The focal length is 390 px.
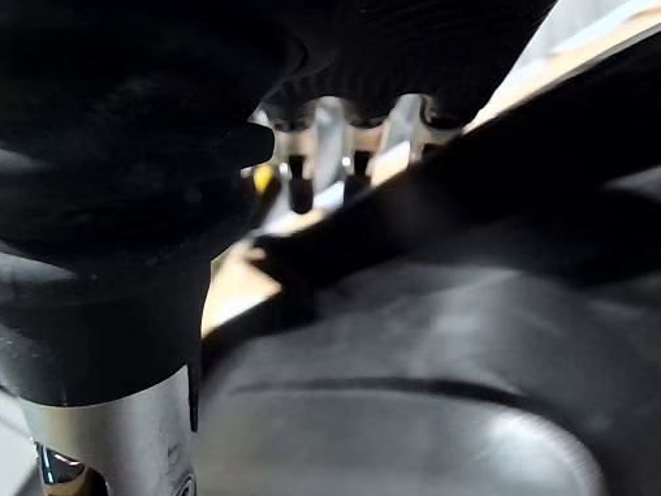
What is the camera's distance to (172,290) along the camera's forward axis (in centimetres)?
5.9

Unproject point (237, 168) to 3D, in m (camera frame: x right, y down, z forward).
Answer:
(-0.015, -0.012, 0.061)

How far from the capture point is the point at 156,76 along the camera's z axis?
0.044 m

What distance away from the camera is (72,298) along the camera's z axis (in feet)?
0.163

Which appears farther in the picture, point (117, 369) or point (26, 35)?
point (117, 369)

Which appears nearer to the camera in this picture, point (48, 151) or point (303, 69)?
point (48, 151)

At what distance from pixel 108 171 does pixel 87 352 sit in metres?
0.029

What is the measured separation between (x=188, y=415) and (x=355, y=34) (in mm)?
76

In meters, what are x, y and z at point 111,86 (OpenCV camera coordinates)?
(-0.024, -0.018, 0.042)

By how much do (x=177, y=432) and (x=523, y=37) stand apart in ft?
0.312

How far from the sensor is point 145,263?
52 mm

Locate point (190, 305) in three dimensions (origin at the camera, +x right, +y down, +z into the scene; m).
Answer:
(-0.023, 0.010, 0.064)

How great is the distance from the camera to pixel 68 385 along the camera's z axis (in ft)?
0.192

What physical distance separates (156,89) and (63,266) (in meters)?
0.025

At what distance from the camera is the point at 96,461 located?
2.60 inches

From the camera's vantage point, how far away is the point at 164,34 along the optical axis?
1.59 inches

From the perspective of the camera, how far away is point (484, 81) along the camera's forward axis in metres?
0.090

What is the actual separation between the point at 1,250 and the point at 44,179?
0.56 inches

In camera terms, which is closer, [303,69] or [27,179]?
[27,179]

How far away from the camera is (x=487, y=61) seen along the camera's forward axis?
0.079m
